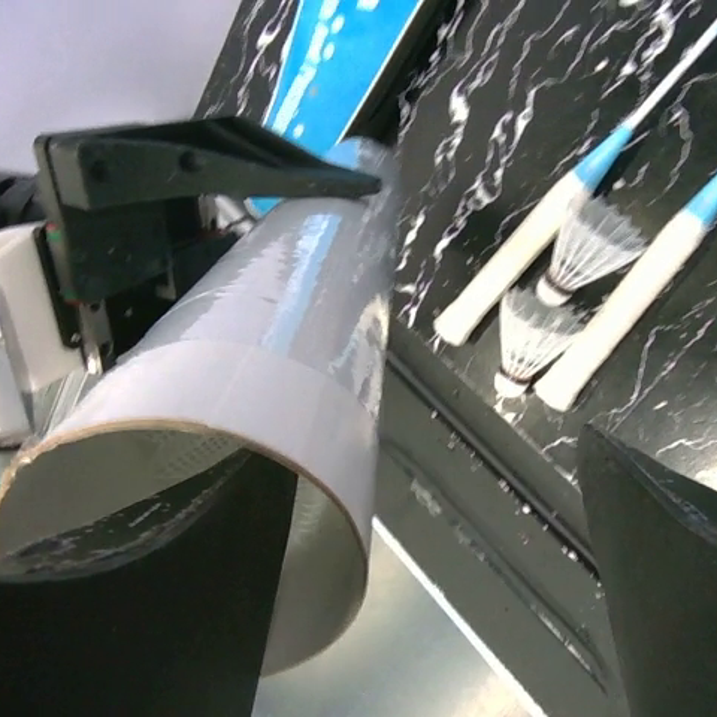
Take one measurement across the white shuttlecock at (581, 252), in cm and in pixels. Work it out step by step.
Physical span ~ 4.6 cm
Edges: (563, 222), (597, 278)
Span in the image = sqrt((597 - 563)**2 + (278 - 222)**2) = 66 px
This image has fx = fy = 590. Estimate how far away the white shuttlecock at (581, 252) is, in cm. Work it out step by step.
Depth = focal length * physical span / span in the image = 590 * 4.6 / 66 = 41.1 cm
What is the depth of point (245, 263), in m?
0.17
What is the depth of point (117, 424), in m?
0.09
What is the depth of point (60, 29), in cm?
57.3
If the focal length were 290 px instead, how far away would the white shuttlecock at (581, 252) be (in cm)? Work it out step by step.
Depth = focal length * physical span / span in the image = 290 * 4.6 / 66 = 20.2 cm
